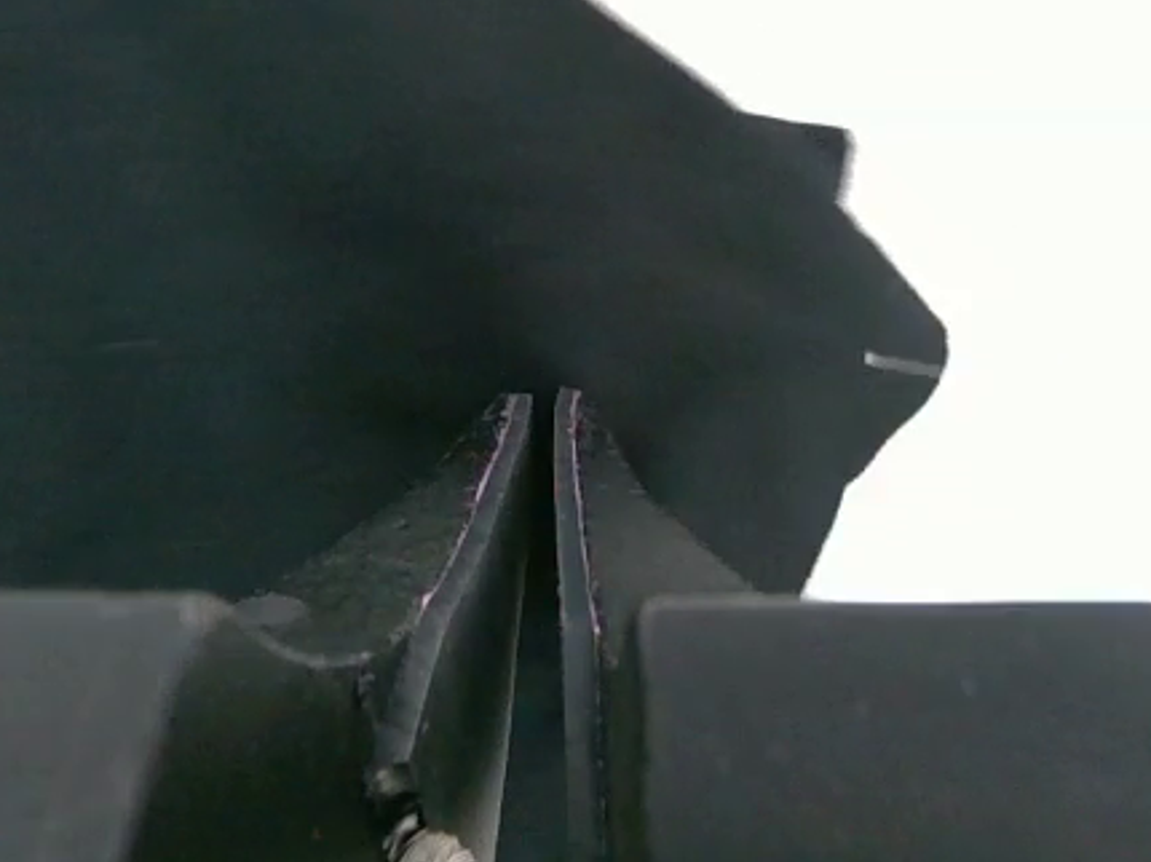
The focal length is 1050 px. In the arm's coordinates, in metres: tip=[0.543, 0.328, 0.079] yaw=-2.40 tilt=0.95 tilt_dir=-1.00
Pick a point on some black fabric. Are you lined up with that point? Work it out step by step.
Black fabric: pixel (135, 183)
Where the gripper would land if it went straight down: (527, 415)
Gap right in the picture: about -0.059 m
Gap up in the picture: about 0.035 m
Picture right, in the arm's axes = (cos(yaw), sin(yaw)) = (cos(-2.40), sin(-2.40)) = (-0.737, -0.675)
Picture up, in the arm's axes = (-sin(yaw), cos(yaw)) = (0.675, -0.737)
Move = gap right * picture right + gap up * picture up = -0.059 * (-0.737, -0.675) + 0.035 * (0.675, -0.737) = (0.067, 0.014) m
New position = tip + move = (0.543, 0.328) + (0.067, 0.014) = (0.610, 0.342) m
Length of the move = sqrt(0.067^2 + 0.014^2) = 0.068 m
Lined up (within 0.02 m)? 0.068 >= 0.02, so no
